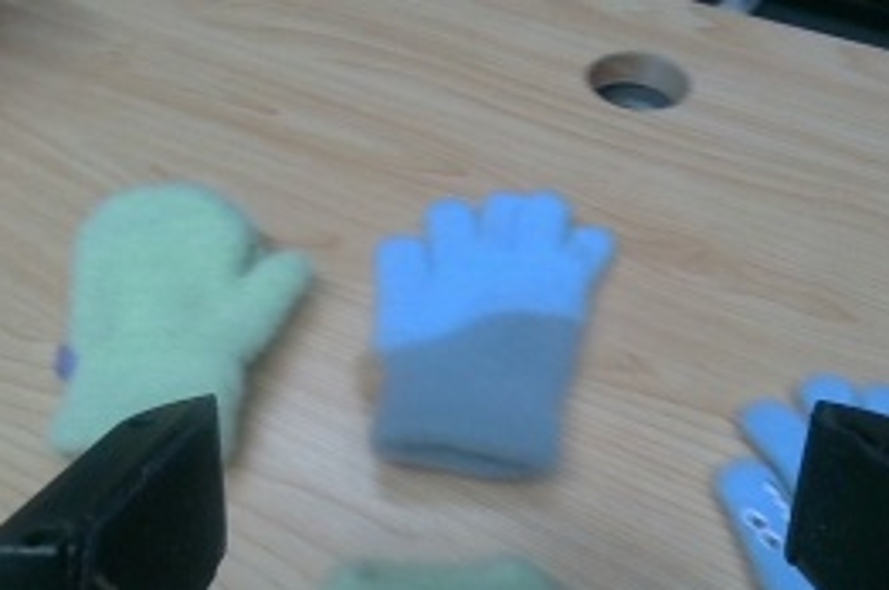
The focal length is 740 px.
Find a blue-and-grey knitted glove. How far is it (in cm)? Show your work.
Location: (486, 333)
Edge pixels: (374, 337), (581, 337)
Apparent size = 581 − 374 = 207 px
Physical size ≈ 7.1 cm
Distance from the camera = focal length × physical size / apparent size = 740 × 7.1 / 207 = 25.4 cm
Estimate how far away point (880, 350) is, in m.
0.262
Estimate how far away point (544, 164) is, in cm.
32.2
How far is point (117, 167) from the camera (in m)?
0.322
